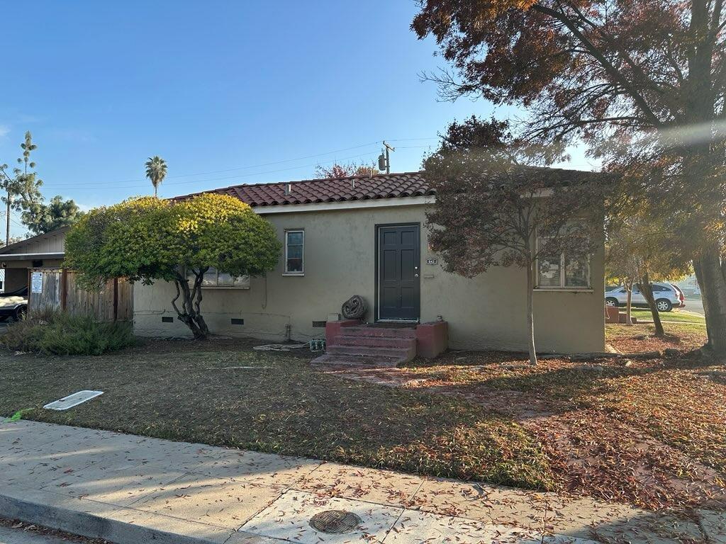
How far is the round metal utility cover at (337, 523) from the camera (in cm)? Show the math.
Edge pixels: (309, 521), (361, 521)
Actual span ≈ 36.6 cm
Apparent span = 361 - 309 = 52 px
Focal length ≈ 500 px
Distance = focal length * actual span / apparent span = 500 * 36.6 / 52 = 351.9 cm
